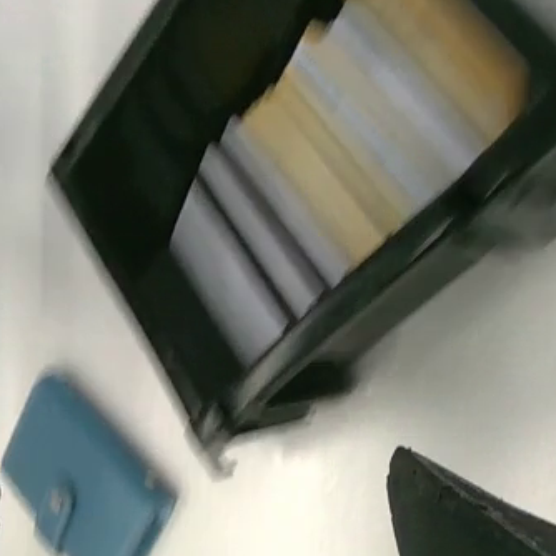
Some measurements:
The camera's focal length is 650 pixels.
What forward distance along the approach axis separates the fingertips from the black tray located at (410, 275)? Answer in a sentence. The black tray located at (410, 275) is 2.2 inches ahead.
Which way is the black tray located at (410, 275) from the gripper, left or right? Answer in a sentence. I'd say right.
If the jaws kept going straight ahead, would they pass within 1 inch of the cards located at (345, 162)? nope
